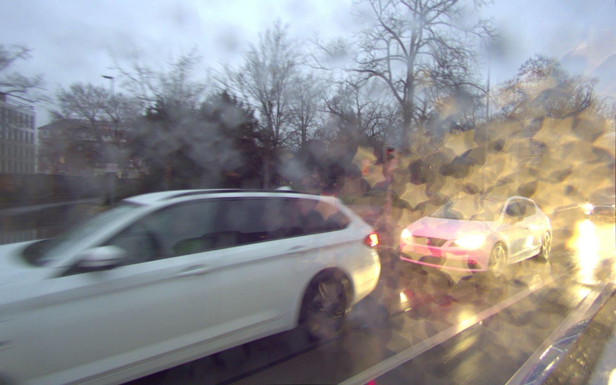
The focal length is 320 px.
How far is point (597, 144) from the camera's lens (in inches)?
1402

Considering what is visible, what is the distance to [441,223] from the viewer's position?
614cm

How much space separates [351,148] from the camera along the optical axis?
1979 inches

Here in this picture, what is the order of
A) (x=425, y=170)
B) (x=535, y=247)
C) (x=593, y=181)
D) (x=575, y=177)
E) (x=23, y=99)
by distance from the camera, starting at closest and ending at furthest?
(x=535, y=247), (x=23, y=99), (x=575, y=177), (x=593, y=181), (x=425, y=170)

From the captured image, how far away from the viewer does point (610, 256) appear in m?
7.24

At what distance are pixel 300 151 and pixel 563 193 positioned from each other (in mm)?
32301

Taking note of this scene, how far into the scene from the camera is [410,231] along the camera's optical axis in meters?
6.40

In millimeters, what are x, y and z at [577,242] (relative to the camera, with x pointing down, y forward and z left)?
(1507, 9300, -7990)

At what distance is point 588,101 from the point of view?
3053 centimetres

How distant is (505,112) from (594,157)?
22061 millimetres

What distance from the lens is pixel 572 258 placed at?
7.18m

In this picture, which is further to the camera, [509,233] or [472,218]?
[472,218]

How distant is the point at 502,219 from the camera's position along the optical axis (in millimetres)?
5912

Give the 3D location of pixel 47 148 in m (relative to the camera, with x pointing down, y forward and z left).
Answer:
(-5.14, 41.67, 33.57)

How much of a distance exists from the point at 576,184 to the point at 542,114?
82.7ft

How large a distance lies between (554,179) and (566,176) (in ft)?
22.2

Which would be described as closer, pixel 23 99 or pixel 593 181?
pixel 23 99

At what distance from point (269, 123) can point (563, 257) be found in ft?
55.3

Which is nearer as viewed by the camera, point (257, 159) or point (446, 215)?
point (446, 215)

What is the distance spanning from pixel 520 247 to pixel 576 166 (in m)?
47.4

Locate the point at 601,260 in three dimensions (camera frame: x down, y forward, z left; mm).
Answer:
(1479, 6861, -6412)

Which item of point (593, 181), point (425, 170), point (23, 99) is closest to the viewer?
point (23, 99)

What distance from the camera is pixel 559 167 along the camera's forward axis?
125 ft
